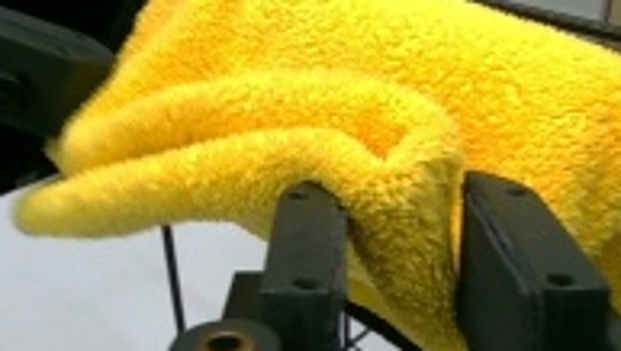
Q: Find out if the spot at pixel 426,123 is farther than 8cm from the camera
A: yep
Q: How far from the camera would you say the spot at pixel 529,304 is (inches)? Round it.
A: about 3in
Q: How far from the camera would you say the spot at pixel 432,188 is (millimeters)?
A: about 98mm
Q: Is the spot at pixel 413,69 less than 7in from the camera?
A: yep
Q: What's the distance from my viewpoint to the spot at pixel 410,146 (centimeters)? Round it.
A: about 10cm
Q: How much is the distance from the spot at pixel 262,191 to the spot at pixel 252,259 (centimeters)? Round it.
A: about 42cm
